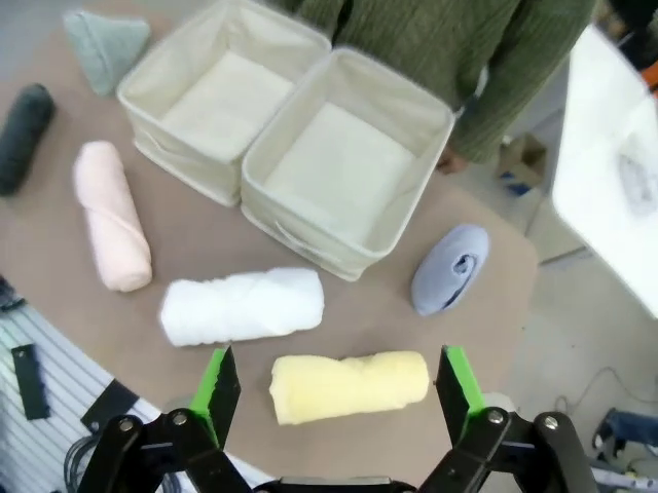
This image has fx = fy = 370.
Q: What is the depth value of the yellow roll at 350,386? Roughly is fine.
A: 47 cm
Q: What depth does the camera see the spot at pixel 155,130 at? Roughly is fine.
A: 45 cm
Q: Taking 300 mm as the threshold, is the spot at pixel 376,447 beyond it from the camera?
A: Yes
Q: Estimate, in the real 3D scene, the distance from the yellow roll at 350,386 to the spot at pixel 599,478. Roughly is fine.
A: 147 cm
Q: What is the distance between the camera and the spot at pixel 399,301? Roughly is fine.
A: 59 cm
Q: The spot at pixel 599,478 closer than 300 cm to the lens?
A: Yes
